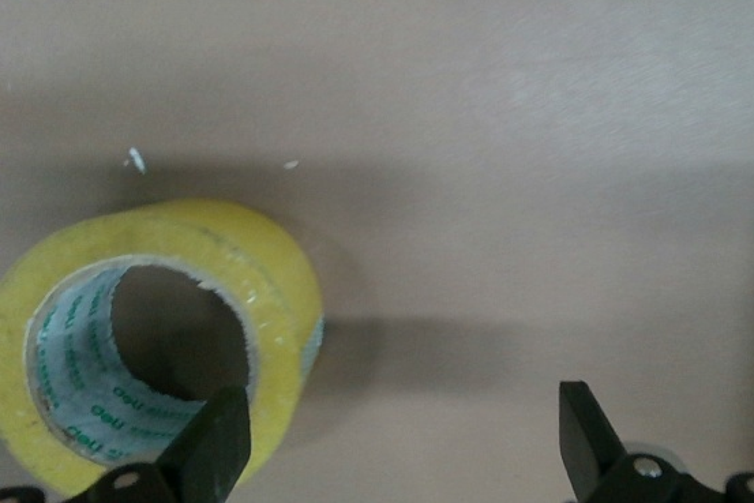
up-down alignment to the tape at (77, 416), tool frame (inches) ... down: 1
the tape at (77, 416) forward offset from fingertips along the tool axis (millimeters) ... 27
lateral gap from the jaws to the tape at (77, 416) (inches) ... left: 5
